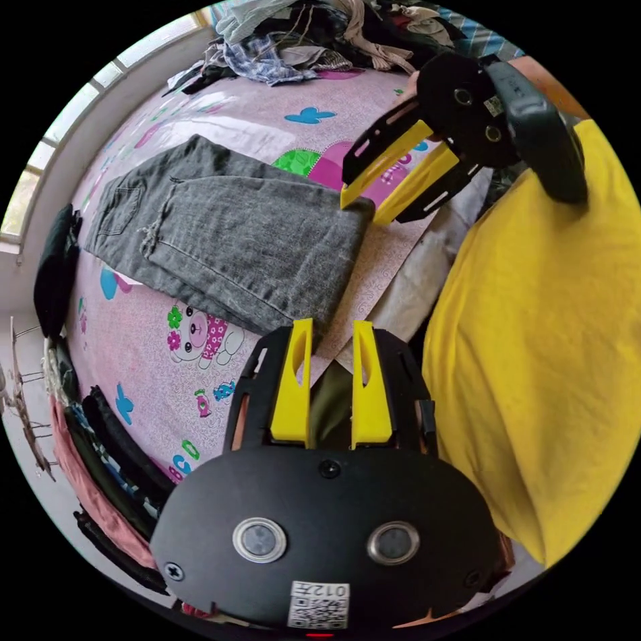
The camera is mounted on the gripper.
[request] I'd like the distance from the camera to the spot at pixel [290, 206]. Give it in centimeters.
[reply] 19.6 centimeters
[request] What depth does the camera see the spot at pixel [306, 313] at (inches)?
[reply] 7.7 inches
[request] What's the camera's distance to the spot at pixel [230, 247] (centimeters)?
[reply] 20.3 centimeters
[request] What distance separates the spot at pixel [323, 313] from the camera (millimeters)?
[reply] 195 millimeters
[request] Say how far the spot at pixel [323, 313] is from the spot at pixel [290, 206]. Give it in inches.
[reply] 5.1 inches
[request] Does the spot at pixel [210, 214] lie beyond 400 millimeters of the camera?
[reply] no
